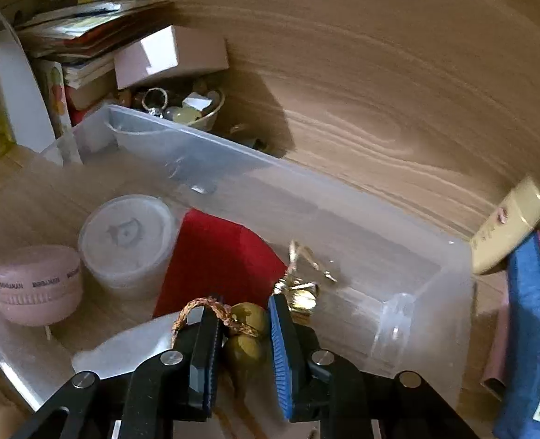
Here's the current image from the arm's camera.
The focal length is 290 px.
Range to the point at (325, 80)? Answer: 8 inches
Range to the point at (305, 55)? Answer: 8 inches
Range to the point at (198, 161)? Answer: 7 inches
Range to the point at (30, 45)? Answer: 6 inches
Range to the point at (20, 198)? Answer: 8 inches
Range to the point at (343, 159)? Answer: 10 inches
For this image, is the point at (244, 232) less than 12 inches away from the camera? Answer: yes
